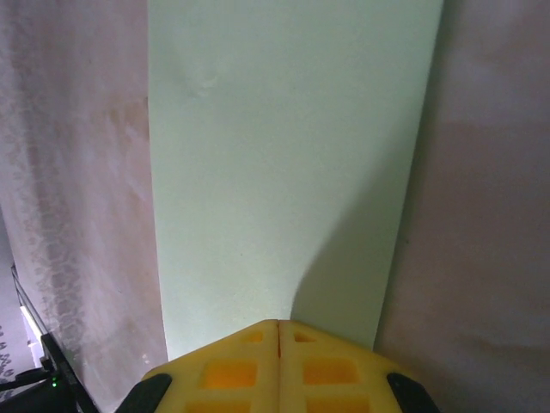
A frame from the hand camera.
1. In this picture, how far from the camera is the surface at 154,85? (Unit: mm)
121 mm.
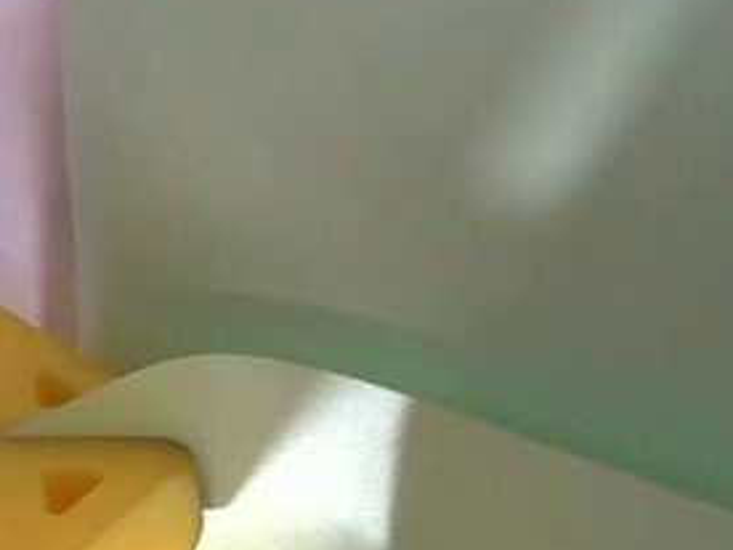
2. In this picture, how far from the camera is the surface at 192,328? (Unit: mm)
107 mm.
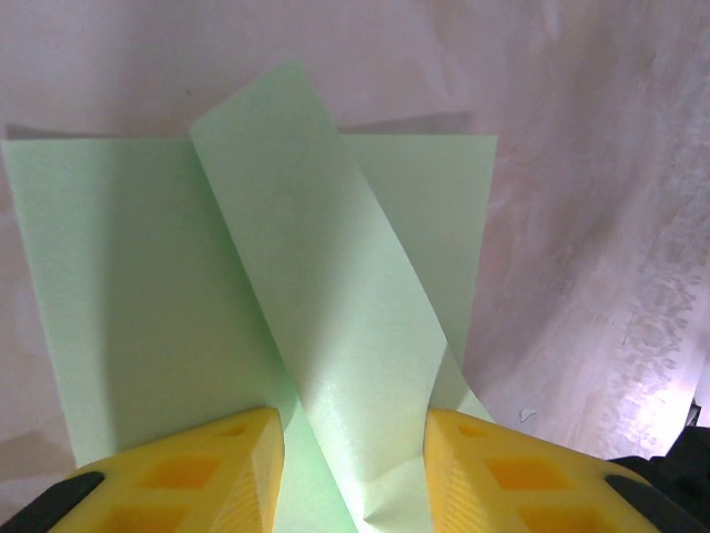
3. In this picture, how far from the camera is the surface at 184,278? (Unit: mm)
72 mm.
